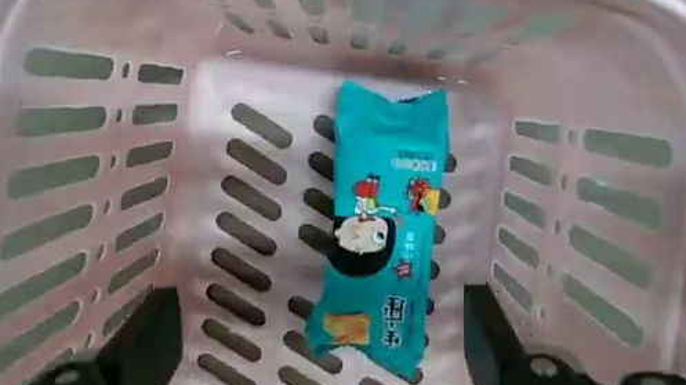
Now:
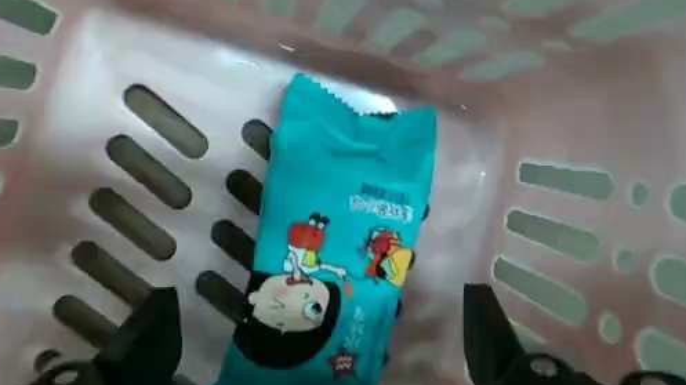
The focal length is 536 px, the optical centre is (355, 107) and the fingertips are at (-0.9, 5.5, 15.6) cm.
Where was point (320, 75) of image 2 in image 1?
[360, 76]
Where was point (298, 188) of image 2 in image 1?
[357, 158]
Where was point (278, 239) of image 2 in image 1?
[348, 194]
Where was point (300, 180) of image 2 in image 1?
[357, 153]
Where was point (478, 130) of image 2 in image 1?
[485, 98]
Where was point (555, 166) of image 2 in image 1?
[535, 122]
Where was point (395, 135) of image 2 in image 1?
[418, 113]
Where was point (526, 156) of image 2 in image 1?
[518, 116]
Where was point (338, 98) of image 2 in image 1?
[375, 93]
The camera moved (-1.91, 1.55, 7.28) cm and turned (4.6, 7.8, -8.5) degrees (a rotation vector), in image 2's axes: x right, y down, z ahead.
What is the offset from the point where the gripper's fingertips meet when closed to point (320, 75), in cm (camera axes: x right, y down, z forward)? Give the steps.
Match in image 1: (360, 76)
Lens distortion: small
Corrected for the turn = (360, 76) rotated by (-4.6, -7.8, 8.5) degrees = (288, 115)
Disparity in y = 115 − 75 = 40 px
Pixels from centre = 115 − 107 = 8 px
Depth = (focal length × move down − pixels from centre × move ahead) ÷ disparity = (536 × 1.55 − 8 × 7.28) ÷ 40 = (830.8 − 58.24) ÷ 40 = 772.56 ÷ 40 = 19.3 cm
Right of the camera = (x − centre x) × depth ÷ focal length = (320 − 355) × 19.3 ÷ 536 = -1.3 cm
Down from the camera = (y − centre y) × depth ÷ focal length = (75 − 107) × 19.3 ÷ 536 = -1.2 cm
Offset = (right, down, depth) − fingertips = (-1.3, -1.2, 19.3) − (-0.9, 5.5, 15.6) = (-0.4, -6.7, 3.7) cm
Is that point where the fingertips would close? no
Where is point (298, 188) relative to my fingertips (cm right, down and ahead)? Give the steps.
Match in image 1: (357, 158)
Lens distortion: small
Corrected for the turn = (357, 158) rotated by (-4.6, -7.8, 8.5) degrees = (272, 197)
Disparity in x = 272 − 298 = -26 px
Pixels from centre = 272 − 355 = -83 px
Depth = (focal length × move right − pixels from centre × move ahead) ÷ disparity = (536 × (-1.91) − (-83) × 7.28) ÷ (-26) = (-1023.76 − (-604.24)) ÷ (-26) = -419.52 ÷ (-26) = 16.1 cm
Right of the camera = (x − centre x) × depth ÷ focal length = (298 − 355) × 16.1 ÷ 536 = -1.7 cm
Down from the camera = (y − centre y) × depth ÷ focal length = (188 − 107) × 16.1 ÷ 536 = 2.4 cm
Offset = (right, down, depth) − fingertips = (-1.7, 2.4, 16.1) − (-0.9, 5.5, 15.6) = (-0.8, -3.1, 0.5) cm
Is that point where the fingertips would close? no
